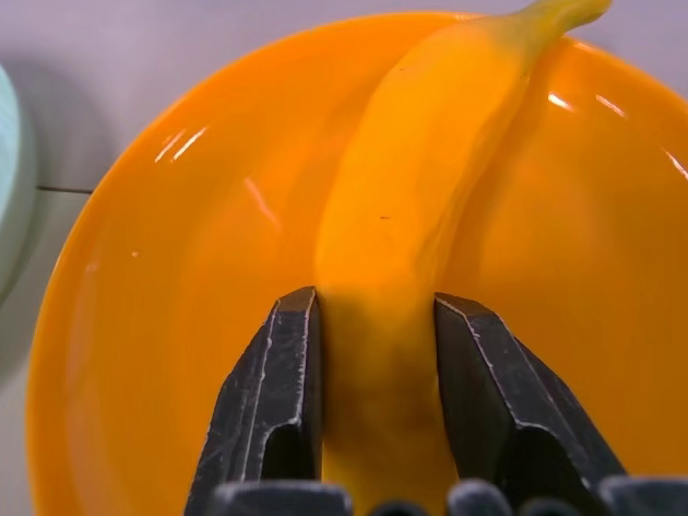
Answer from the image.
### How far are point 367,374 and the yellow banana near 433,180 from each other? Answer in a sentence.
The direct distance between point 367,374 and the yellow banana near 433,180 works out to 1.7 inches.

### How far is point 24,180 to point 184,358? Answer in a sentence.
The real-world distance between point 24,180 and point 184,358 is approximately 3.5 inches.

### how much further back is point 153,219 compared to the yellow banana near 433,180
Answer in a sentence.
The depth gap between the yellow banana near 433,180 and the farther point 153,219 is 1.7 inches.

### Quick check: how far is point 403,147 from point 244,125? Answer in a sentence.
The distance separating point 403,147 and point 244,125 is roughly 2.9 inches.

